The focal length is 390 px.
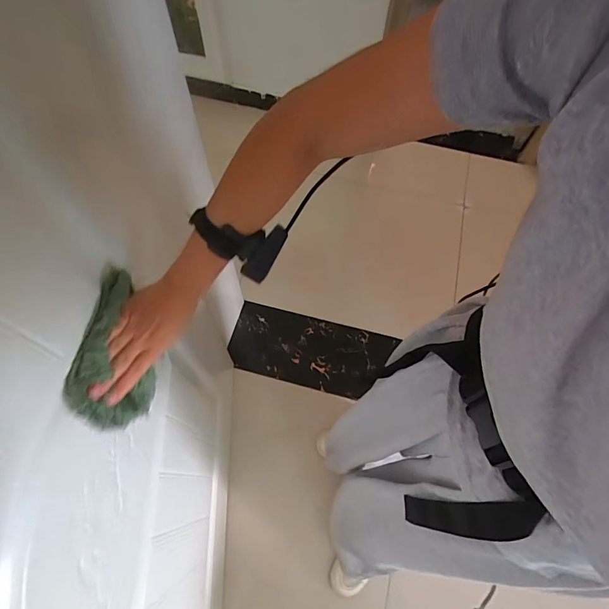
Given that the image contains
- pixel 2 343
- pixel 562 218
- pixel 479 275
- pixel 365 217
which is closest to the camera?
pixel 562 218

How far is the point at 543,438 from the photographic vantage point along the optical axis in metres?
0.245

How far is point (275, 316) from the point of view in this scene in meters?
1.423

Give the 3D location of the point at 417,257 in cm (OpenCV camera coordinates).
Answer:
(51.7, -21.4, 177.0)

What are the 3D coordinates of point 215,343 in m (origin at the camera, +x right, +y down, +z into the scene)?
(-0.304, 0.135, 1.332)

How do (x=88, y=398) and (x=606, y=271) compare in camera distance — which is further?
(x=88, y=398)

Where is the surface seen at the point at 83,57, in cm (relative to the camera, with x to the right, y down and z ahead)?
(-45.1, -50.5, 79.4)

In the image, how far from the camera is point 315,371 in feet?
4.438

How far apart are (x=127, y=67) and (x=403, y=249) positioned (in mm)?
1248

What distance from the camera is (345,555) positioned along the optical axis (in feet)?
3.411

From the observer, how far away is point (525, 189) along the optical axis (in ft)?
5.286

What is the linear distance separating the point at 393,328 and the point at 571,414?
1.712m

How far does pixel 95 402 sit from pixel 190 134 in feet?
2.931

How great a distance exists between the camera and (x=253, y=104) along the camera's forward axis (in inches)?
76.92

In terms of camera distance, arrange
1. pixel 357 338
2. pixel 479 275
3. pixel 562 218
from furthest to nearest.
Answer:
pixel 479 275, pixel 357 338, pixel 562 218

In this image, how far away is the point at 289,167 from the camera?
0.365m

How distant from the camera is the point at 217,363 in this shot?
1314 millimetres

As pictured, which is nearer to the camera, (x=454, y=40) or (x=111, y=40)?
(x=454, y=40)

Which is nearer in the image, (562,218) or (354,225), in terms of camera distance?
(562,218)

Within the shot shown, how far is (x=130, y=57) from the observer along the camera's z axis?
82.7cm

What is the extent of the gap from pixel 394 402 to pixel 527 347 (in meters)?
0.323

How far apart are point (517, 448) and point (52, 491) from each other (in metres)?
0.364

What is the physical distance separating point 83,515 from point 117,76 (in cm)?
88.4
